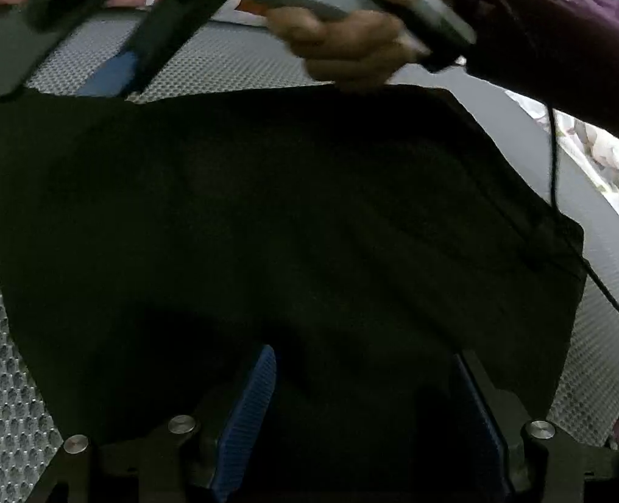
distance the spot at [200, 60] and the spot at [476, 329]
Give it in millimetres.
270 millimetres
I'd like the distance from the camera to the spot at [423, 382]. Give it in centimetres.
12.5 centimetres
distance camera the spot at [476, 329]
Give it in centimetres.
15.1 centimetres
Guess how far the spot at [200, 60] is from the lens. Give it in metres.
0.262 metres
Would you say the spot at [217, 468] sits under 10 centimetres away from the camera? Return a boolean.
true
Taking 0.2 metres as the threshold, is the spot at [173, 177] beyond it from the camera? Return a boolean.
false
